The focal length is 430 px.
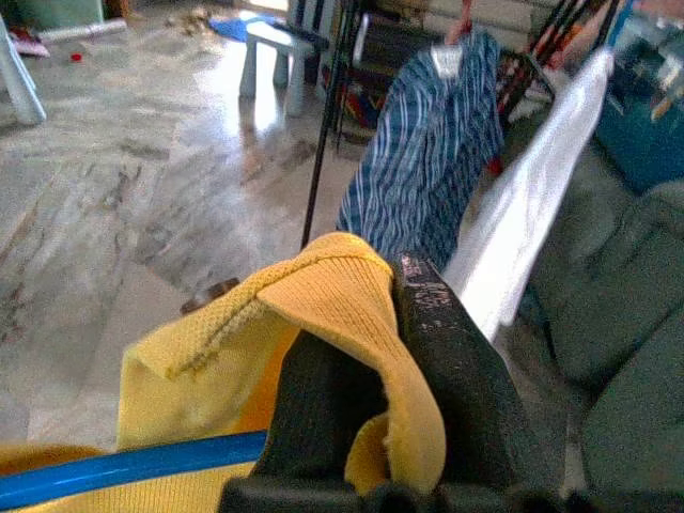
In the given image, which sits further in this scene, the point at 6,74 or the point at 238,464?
the point at 6,74

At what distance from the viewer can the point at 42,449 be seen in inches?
4.20

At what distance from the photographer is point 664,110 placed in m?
0.859

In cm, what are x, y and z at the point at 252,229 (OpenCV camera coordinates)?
(-26.2, -6.3, 125.5)

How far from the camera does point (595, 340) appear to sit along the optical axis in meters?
0.918

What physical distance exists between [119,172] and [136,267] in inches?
16.58

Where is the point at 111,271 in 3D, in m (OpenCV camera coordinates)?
(-0.573, 0.052, 1.064)

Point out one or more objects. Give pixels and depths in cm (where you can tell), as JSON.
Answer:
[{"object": "blue hanger bar", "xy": [129, 466]}, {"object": "cloth", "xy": [342, 290], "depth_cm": 6.5}]

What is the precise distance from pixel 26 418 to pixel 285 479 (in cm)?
98.7

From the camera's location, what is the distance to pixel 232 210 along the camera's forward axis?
1300mm

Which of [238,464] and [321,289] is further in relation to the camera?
[238,464]

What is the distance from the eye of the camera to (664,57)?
2.924 feet

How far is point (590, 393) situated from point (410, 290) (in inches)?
44.59

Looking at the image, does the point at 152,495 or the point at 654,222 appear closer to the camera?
the point at 152,495

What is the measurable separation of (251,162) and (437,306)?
149.8cm

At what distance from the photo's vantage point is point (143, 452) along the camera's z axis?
0.094m

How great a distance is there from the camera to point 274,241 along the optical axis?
123.7 cm

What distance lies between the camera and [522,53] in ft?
4.017
